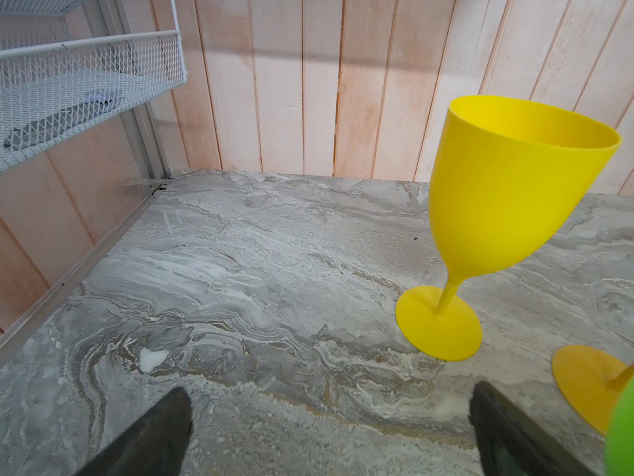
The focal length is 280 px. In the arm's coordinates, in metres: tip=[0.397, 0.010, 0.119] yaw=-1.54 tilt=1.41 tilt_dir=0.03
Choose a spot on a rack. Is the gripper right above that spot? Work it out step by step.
Rack: pixel (15, 99)
Spot straight below the gripper: below the image
Offset right in the image ≈ -0.196 m
Offset up in the image ≈ 0.145 m
Image right, in the arm's axes = (cos(yaw), sin(yaw)) = (cos(-1.54), sin(-1.54)) = (0.031, -1.000)
Image up, in the arm's axes = (-sin(yaw), cos(yaw)) = (1.000, 0.031)
Move = offset right · image right + offset up · image up = -0.196 · (0.031, -1.000) + 0.145 · (1.000, 0.031) = (0.139, 0.200) m
New position = tip + move = (0.397, 0.010) + (0.139, 0.200) = (0.536, 0.210) m
Distance to move = √(0.139² + 0.200²) = 0.244 m
Lined up (within 0.02 m)? 0.244 ≥ 0.02, so no
